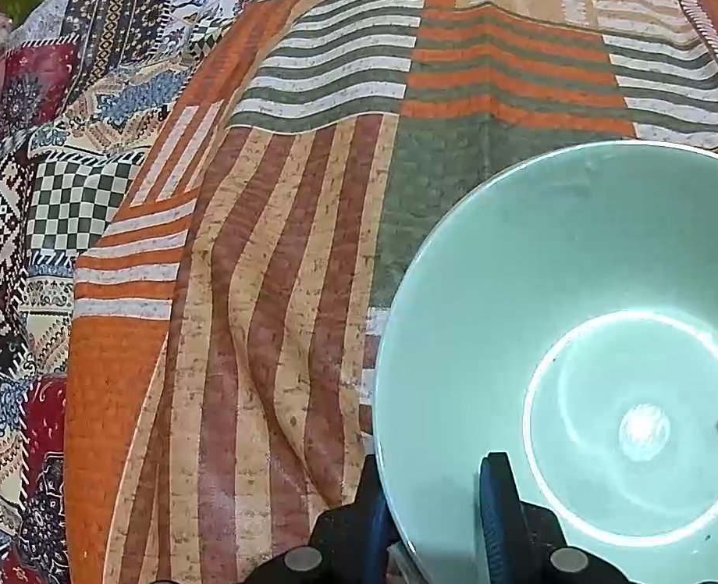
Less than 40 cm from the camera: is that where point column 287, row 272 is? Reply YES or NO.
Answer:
YES.
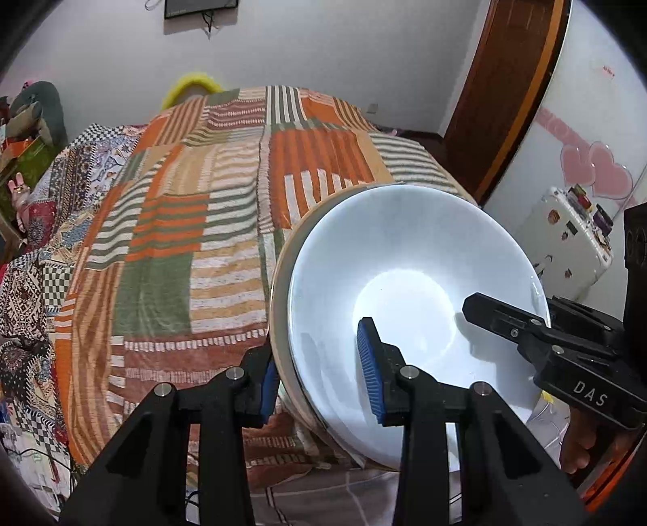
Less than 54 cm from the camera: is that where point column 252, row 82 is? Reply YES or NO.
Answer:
NO.
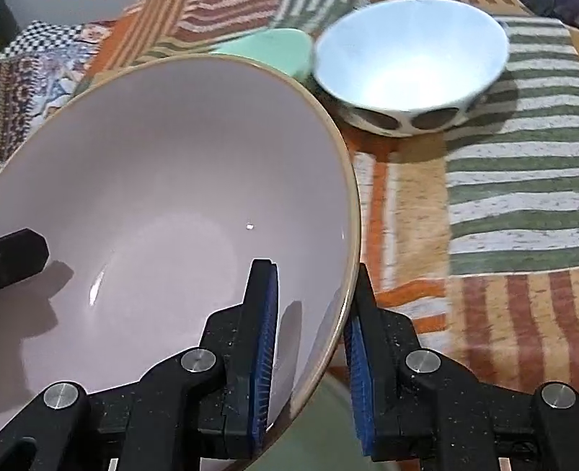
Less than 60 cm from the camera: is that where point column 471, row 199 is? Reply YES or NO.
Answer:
YES.
